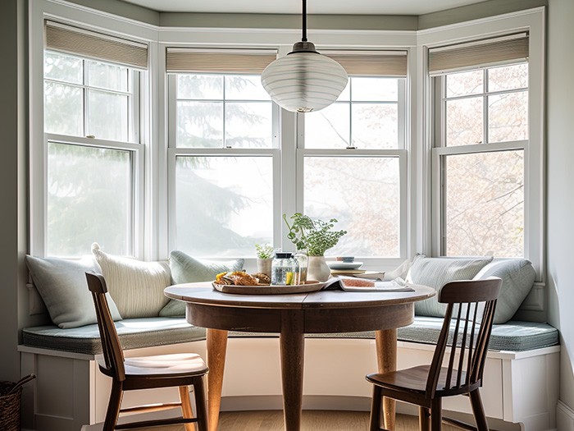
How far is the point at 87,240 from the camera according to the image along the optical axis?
13.6 ft

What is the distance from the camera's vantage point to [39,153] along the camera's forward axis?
3754mm

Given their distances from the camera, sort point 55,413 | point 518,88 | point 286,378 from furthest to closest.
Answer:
point 518,88, point 55,413, point 286,378

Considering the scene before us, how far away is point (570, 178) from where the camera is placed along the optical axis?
3504 millimetres

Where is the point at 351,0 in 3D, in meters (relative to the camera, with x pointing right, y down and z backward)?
(0.42, -1.39, -4.23)

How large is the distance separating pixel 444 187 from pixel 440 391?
7.25 feet

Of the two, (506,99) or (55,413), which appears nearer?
(55,413)

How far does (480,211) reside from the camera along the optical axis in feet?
14.1

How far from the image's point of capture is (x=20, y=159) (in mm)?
3641

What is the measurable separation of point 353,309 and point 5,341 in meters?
2.08

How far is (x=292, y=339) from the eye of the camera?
255cm

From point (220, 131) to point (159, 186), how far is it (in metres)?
0.57

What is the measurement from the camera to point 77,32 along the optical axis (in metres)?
4.03

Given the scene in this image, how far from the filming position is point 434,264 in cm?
420

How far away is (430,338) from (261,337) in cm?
100

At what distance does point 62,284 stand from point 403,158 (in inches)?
93.4

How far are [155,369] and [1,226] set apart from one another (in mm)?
1438

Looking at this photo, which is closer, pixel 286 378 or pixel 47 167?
pixel 286 378

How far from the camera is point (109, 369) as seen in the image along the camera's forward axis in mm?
2699

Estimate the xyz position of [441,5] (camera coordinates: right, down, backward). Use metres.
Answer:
(1.02, -1.39, -4.32)

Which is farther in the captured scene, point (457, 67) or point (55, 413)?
point (457, 67)

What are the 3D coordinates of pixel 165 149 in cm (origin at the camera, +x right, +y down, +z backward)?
(-84, -45, -446)

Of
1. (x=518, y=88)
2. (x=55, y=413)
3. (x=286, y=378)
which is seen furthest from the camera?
(x=518, y=88)
